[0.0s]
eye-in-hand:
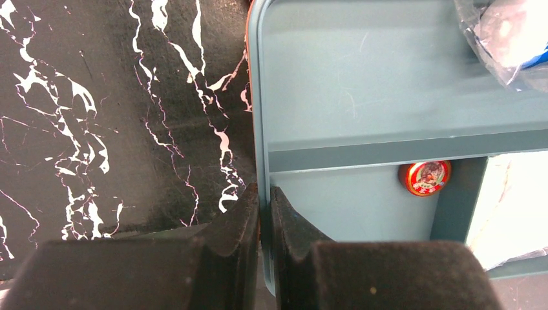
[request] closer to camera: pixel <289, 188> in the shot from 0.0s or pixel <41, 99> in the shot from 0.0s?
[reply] pixel <289, 188> in the shot from 0.0s
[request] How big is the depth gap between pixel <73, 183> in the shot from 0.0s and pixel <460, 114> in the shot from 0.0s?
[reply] 93 millimeters
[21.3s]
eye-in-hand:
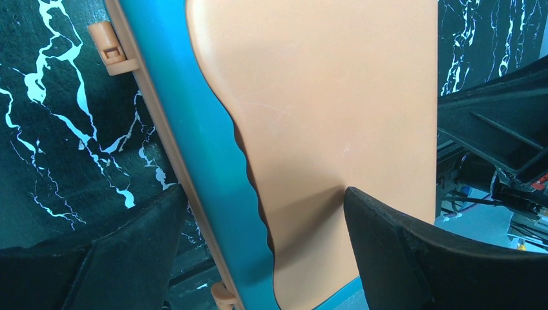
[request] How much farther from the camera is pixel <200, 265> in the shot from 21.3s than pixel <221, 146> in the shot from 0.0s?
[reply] 62 millimeters
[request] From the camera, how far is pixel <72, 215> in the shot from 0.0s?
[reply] 255 millimeters
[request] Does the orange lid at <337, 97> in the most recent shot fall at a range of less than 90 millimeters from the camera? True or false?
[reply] false
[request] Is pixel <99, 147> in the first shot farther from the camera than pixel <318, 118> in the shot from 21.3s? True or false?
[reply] true
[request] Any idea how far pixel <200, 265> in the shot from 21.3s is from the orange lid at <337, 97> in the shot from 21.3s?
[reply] 256 millimeters
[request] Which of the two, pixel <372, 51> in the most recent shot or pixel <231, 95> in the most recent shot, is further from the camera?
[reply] pixel <372, 51> in the most recent shot
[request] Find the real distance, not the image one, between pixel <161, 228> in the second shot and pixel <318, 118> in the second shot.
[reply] 81 millimeters
